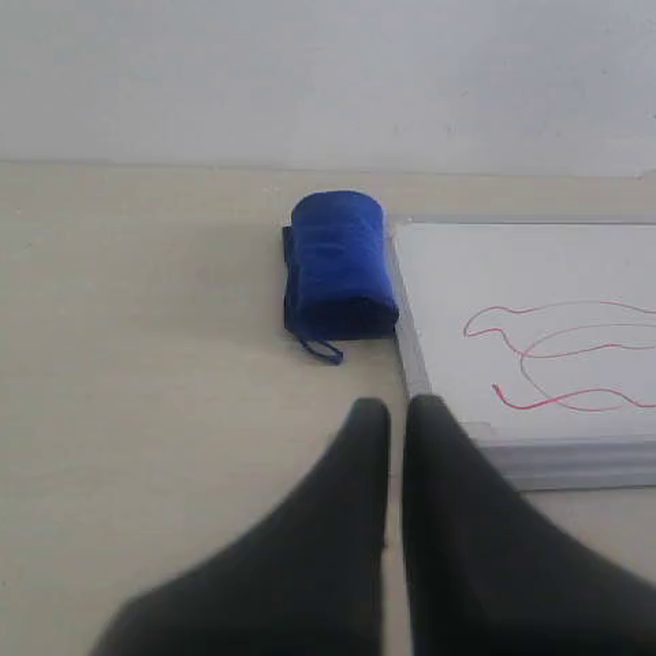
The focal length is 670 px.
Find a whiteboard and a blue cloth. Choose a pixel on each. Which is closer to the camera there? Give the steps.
Whiteboard: pixel (622, 274), depth ≈ 53.9 cm
Blue cloth: pixel (338, 264), depth ≈ 44.8 cm
Comparison: 44.8 < 53.9
Closer to the camera: blue cloth
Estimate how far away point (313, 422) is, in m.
0.379
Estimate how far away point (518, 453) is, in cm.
36.9
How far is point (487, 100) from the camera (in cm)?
64.6
